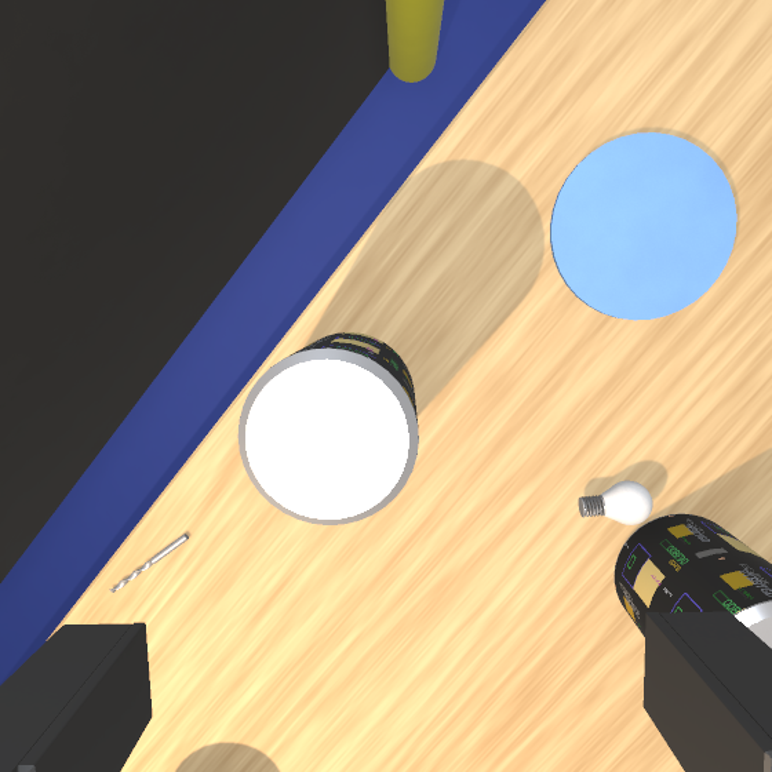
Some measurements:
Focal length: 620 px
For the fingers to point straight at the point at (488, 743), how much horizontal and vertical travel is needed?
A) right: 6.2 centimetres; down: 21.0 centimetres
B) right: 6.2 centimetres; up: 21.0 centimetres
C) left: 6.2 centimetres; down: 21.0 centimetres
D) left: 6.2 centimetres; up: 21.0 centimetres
A) right: 6.2 centimetres; down: 21.0 centimetres
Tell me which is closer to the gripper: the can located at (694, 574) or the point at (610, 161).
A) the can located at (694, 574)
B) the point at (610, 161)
A) the can located at (694, 574)
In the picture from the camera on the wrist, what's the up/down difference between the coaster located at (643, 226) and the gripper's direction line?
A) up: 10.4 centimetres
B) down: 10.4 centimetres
A) up: 10.4 centimetres
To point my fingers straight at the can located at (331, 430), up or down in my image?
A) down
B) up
B) up
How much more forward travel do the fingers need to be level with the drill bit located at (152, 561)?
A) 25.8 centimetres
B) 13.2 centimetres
A) 25.8 centimetres
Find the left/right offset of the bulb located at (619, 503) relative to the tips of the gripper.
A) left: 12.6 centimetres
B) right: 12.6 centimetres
B) right: 12.6 centimetres
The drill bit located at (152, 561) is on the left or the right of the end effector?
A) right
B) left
B) left
